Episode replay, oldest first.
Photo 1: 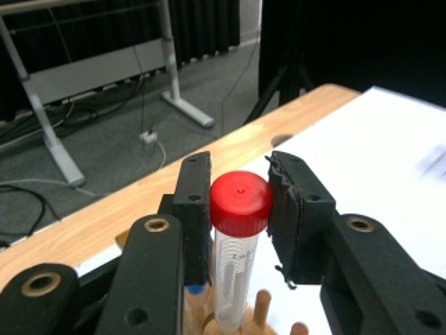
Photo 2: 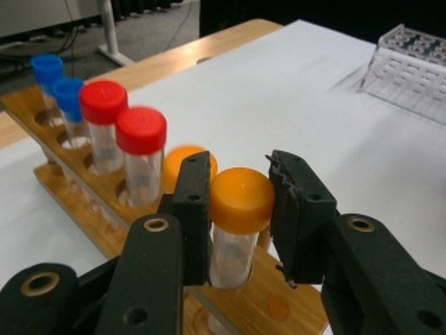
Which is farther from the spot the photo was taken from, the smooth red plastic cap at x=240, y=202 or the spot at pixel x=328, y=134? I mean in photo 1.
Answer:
The farther one is the spot at pixel x=328, y=134.
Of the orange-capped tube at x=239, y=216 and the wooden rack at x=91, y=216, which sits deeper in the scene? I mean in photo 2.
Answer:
The farther one is the wooden rack.
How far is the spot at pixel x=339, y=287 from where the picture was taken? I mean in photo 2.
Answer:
That's 0.072 m.
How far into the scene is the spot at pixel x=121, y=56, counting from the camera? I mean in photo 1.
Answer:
I'd say 1.541 m.
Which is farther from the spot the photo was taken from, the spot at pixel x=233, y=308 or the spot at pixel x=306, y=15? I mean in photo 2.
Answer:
That's the spot at pixel x=306, y=15.
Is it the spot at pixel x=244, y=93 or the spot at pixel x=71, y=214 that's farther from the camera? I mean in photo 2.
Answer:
the spot at pixel x=244, y=93
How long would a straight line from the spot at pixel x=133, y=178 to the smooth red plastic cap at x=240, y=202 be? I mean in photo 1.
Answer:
I get 1.344 m.
